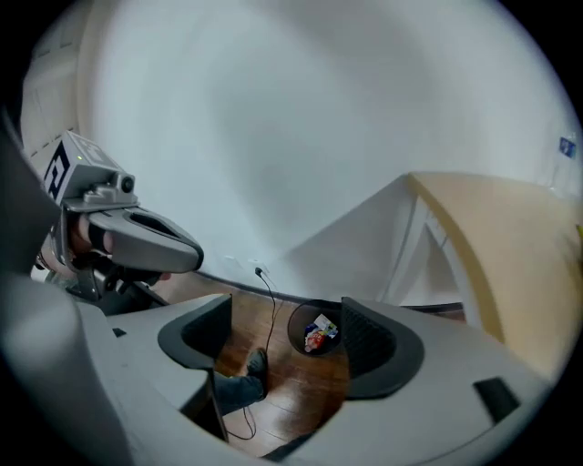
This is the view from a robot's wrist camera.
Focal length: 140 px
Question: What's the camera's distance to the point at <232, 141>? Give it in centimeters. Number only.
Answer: 30.3

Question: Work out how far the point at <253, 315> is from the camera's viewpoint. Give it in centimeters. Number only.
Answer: 83.7

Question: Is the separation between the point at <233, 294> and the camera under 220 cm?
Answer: yes

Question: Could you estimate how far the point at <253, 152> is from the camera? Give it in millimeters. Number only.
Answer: 310

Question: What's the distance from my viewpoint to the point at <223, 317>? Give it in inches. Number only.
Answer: 2.8

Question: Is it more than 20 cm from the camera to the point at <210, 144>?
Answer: yes

